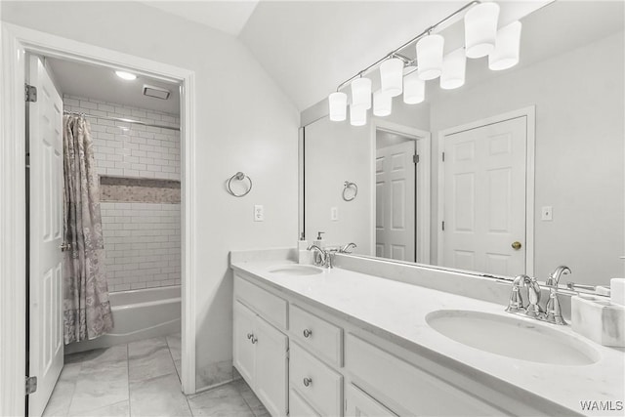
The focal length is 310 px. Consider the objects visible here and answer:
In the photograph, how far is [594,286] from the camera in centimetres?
96

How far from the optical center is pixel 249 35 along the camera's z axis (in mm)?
2117

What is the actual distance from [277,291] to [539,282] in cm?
107

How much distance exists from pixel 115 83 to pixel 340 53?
207 cm

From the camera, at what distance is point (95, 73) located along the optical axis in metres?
2.52

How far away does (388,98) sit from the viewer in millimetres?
1655

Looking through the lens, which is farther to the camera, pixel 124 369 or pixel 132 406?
pixel 124 369

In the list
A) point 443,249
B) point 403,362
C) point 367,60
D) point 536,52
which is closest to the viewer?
point 403,362

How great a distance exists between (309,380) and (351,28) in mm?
1757

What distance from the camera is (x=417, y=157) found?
57.2 inches

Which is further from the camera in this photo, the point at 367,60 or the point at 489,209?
the point at 367,60

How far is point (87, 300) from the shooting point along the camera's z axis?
252cm

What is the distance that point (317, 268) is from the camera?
200cm

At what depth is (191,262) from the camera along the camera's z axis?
200cm

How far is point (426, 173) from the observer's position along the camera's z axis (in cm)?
142

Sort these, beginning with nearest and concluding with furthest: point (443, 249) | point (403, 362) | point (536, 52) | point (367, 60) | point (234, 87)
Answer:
point (403, 362) < point (536, 52) < point (443, 249) < point (367, 60) < point (234, 87)

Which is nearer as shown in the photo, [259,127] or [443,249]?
[443,249]

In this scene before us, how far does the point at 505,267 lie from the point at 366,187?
0.83m

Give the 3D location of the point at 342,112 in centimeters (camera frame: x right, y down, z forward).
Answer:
(19, -60, 197)

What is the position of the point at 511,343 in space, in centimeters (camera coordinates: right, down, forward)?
(61, 41, 96)

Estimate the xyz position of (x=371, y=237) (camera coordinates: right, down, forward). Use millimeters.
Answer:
(340, 169, 1797)

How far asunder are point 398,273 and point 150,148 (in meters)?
3.08

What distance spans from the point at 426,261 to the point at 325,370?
67 cm
